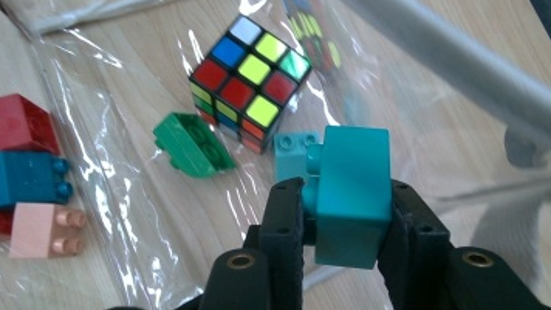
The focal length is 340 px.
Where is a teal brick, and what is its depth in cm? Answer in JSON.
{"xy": [353, 199], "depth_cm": 9.2}
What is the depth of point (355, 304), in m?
0.248
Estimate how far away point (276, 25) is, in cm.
27.2
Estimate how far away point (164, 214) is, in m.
0.232
